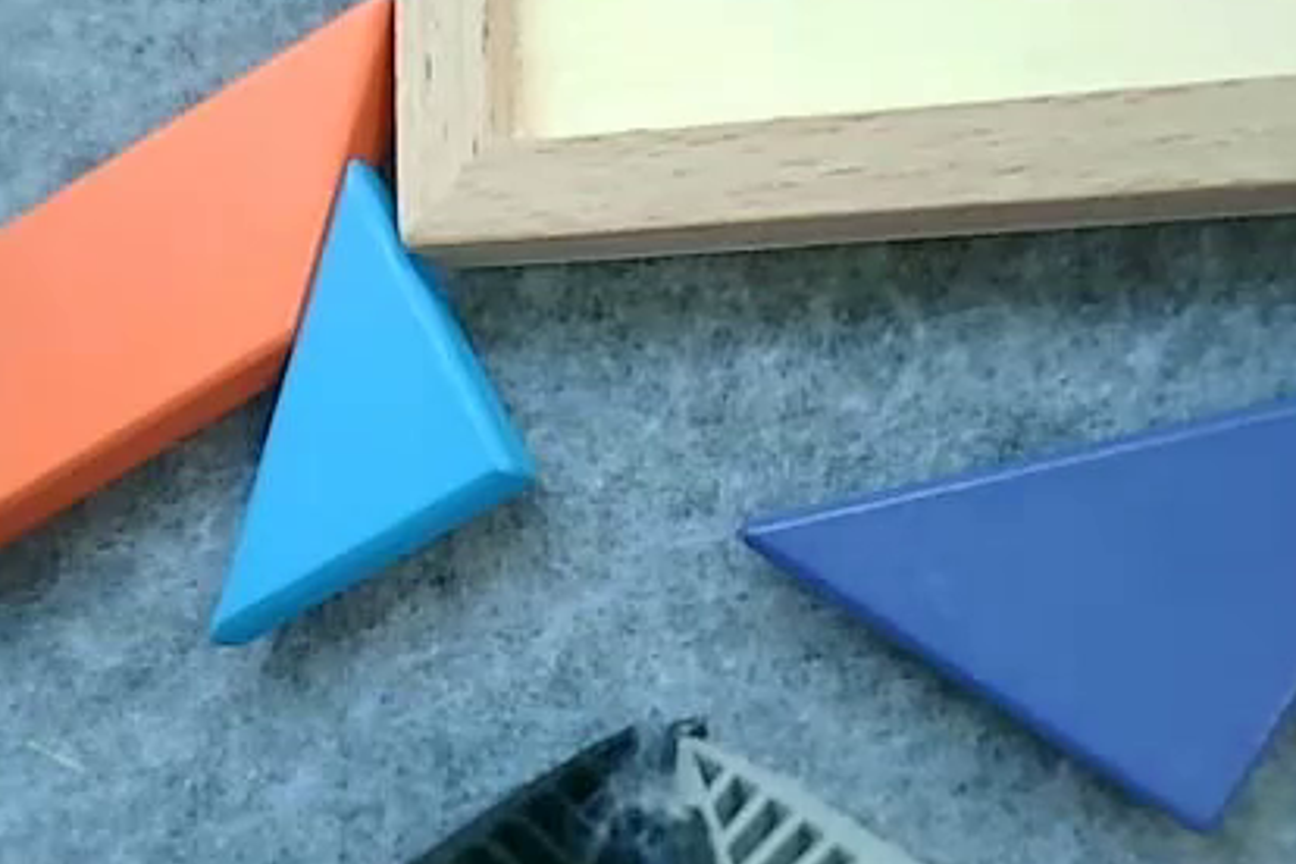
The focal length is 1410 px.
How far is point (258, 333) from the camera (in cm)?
13.5
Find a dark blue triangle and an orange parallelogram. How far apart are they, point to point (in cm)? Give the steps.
Dark blue triangle: pixel (1144, 593), depth ≈ 11.9 cm
Orange parallelogram: pixel (129, 311), depth ≈ 13.7 cm
Offset in the image plane ≈ 9.7 cm
Depth offset = 13.7 - 11.9 = 1.8 cm
Straight-line distance = √(offset in the image plane² + depth offset²) = √(9.7² + 1.8²) = 9.9 cm
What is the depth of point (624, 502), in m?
0.137
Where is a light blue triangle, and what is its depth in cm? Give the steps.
Position in the image: (392, 446)
Edges: (281, 400), (530, 473)
Apparent size = √((530 - 281)² + (473 - 400)²) = 259 px
Real size ≈ 2.5 cm
Depth = focal length × real size / apparent size = 1410 × 2.5 / 259 = 13.6 cm
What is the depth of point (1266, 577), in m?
0.117
